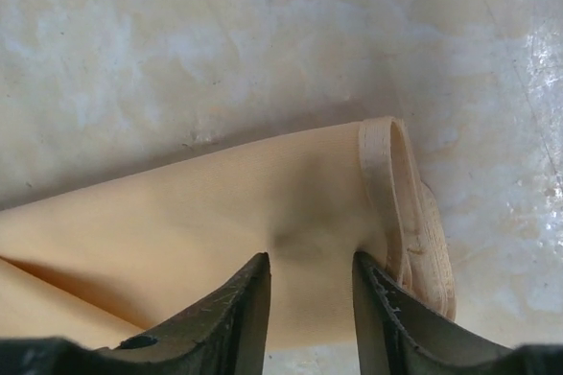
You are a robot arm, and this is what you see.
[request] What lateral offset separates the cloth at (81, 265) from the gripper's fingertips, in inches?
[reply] 3.9 inches to the left, roughly.
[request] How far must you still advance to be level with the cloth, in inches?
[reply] 0.5 inches from the fingertips.
